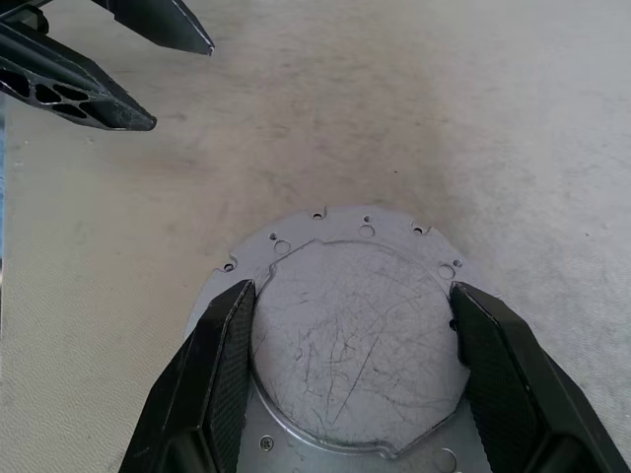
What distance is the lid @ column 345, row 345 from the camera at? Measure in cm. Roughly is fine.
Roughly 9 cm from the viewpoint.
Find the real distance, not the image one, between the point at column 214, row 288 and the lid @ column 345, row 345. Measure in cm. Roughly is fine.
About 4 cm apart.
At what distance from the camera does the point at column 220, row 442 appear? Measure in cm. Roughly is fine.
7 cm or so.
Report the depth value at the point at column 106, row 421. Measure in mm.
Around 114 mm.
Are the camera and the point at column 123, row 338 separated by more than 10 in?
nope
